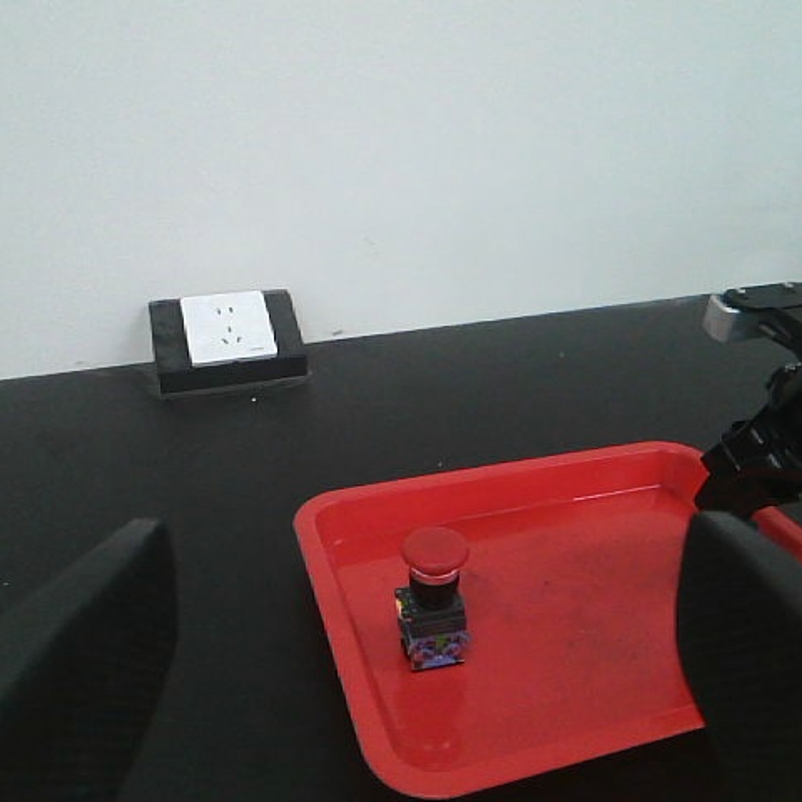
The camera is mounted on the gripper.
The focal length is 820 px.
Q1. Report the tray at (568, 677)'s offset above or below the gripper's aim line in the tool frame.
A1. down: 27.2 centimeters

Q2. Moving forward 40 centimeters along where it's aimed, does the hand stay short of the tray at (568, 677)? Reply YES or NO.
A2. NO

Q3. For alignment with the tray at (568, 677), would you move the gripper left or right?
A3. right

